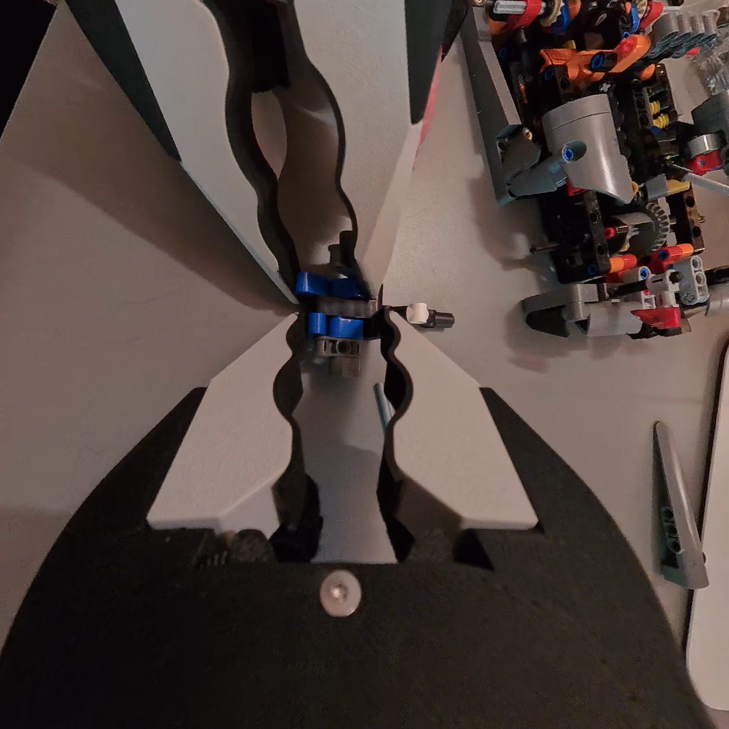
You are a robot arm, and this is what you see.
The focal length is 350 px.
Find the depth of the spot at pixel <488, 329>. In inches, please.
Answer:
That's 7.3 inches.
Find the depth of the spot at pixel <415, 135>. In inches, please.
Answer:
That's 3.7 inches.
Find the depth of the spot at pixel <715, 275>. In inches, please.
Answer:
That's 7.4 inches.
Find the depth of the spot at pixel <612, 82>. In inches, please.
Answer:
That's 6.5 inches.
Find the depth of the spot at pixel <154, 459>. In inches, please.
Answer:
That's 2.8 inches.
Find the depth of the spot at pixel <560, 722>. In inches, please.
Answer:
That's 1.7 inches.
